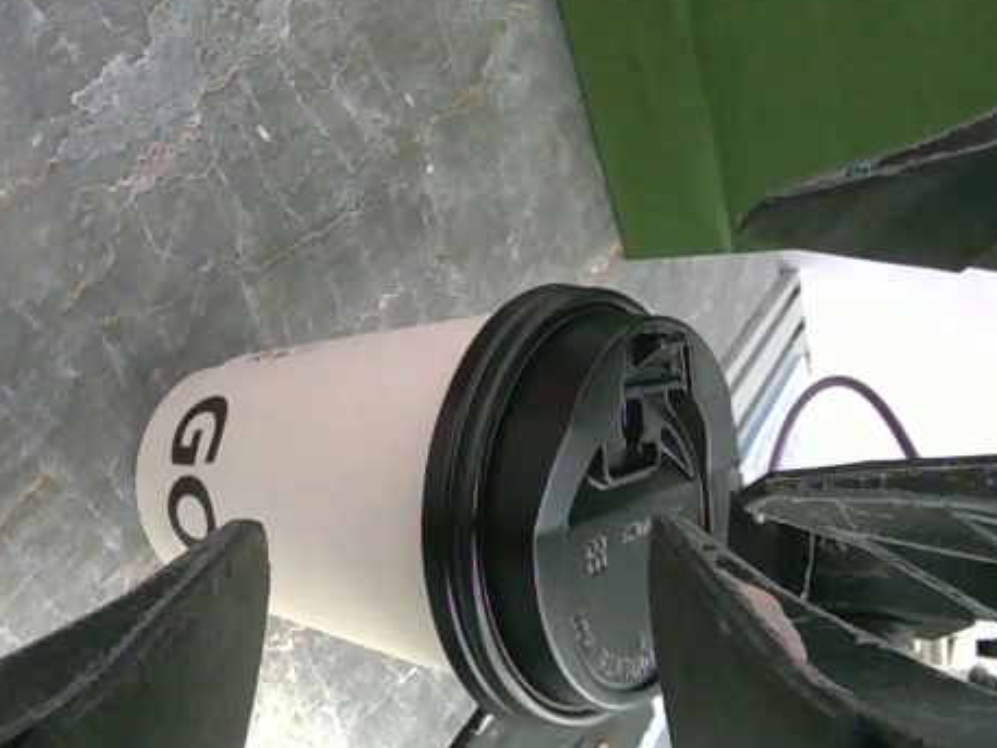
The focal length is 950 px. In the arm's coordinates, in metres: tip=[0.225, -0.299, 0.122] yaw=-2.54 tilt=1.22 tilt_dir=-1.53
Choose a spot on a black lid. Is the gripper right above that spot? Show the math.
Black lid: at (583, 441)
Spot straight below the gripper: (46, 517)
Error right in the picture ~ 0.029 m
Error up in the picture ~ 0.016 m
Picture right, in the arm's axes = (cos(yaw), sin(yaw)) = (cos(-2.54), sin(-2.54)) = (-0.824, -0.566)
Picture up, in the arm's axes = (-sin(yaw), cos(yaw)) = (0.566, -0.824)
Move = error right * picture right + error up * picture up = 0.029 * (-0.824, -0.566) + 0.016 * (0.566, -0.824) = (-0.015, -0.030) m
New position = tip + move = (0.225, -0.299) + (-0.015, -0.030) = (0.210, -0.329) m
Distance to move = sqrt((-0.015)**2 + (-0.030)**2) = 0.034 m
Lined up (within 0.02 m)? 0.034 >= 0.02, so no
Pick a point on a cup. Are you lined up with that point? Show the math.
Cup: at (454, 459)
Spot straight below the gripper: (46, 517)
Error right in the picture ~ 0.011 m
Error up in the picture ~ 0.013 m
Picture right, in the arm's axes = (cos(yaw), sin(yaw)) = (cos(-2.54), sin(-2.54)) = (-0.824, -0.566)
Picture up, in the arm's axes = (-sin(yaw), cos(yaw)) = (0.566, -0.824)
Move = error right * picture right + error up * picture up = 0.011 * (-0.824, -0.566) + 0.013 * (0.566, -0.824) = (-0.002, -0.017) m
New position = tip + move = (0.225, -0.299) + (-0.002, -0.017) = (0.223, -0.316) m
Distance to move = sqrt((-0.002)**2 + (-0.017)**2) = 0.017 m
Lined up (within 0.02 m)? 0.017 < 0.02, so yes
